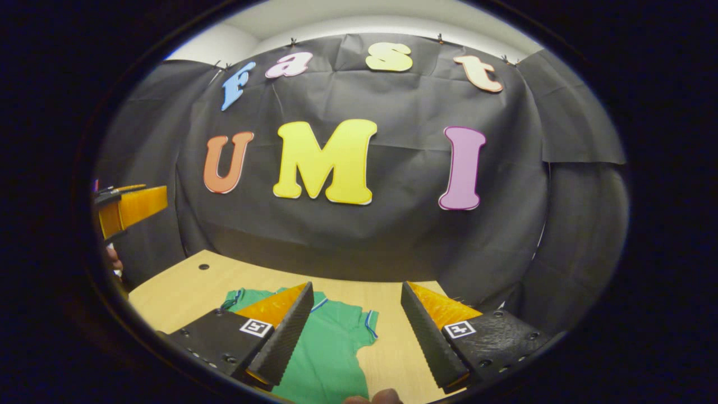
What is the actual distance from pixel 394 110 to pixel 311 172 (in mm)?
376

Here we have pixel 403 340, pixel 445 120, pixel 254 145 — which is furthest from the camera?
pixel 254 145

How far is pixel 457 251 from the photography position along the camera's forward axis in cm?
57.3

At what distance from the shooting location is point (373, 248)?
58.5cm

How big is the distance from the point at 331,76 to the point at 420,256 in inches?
34.87

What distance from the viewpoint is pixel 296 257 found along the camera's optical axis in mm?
616

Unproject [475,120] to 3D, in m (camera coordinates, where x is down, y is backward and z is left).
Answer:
(-0.353, -0.483, -0.418)

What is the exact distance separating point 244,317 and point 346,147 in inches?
21.72

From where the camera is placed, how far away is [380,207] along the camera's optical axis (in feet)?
1.805

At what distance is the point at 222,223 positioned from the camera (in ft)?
1.980

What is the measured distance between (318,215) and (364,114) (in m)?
0.416

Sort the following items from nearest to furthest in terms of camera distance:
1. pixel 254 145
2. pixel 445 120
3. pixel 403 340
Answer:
pixel 403 340, pixel 445 120, pixel 254 145

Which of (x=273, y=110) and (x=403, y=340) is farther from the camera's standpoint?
(x=273, y=110)

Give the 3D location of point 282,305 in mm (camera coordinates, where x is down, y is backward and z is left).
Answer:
(74, -94, 51)

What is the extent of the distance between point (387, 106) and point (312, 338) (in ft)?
2.699

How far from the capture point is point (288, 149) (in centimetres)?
56.0

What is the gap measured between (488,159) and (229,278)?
3.450 ft

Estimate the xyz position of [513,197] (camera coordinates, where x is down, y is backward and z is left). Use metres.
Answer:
(-0.040, -0.483, -0.565)

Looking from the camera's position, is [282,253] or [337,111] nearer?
[337,111]

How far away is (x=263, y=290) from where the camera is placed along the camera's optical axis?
1.587ft

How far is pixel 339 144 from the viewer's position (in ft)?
1.776

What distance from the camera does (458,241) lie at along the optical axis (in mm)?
561

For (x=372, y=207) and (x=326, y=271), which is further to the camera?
(x=326, y=271)
